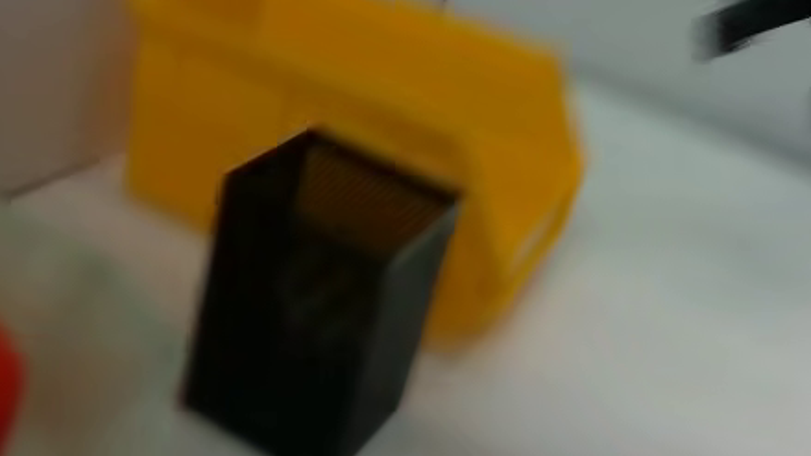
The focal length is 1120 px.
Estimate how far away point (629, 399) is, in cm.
53.7
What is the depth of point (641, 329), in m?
0.600
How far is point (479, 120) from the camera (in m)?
0.629
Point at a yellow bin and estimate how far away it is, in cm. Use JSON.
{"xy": [241, 54], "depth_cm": 53.0}
